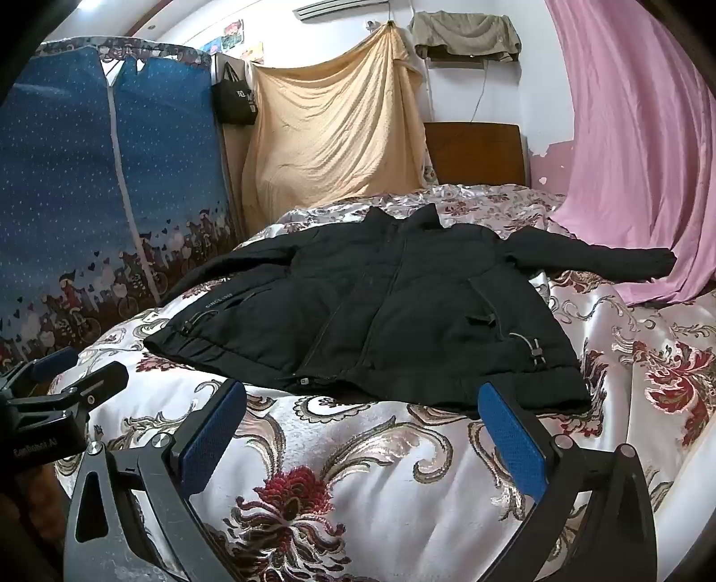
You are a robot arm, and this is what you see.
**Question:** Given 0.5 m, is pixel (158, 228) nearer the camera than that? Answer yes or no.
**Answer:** No.

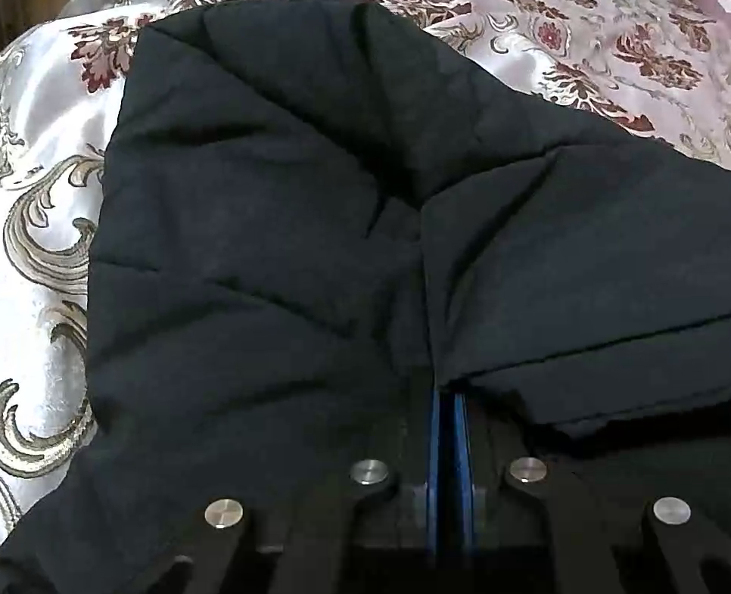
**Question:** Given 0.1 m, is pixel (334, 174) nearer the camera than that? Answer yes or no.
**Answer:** No.

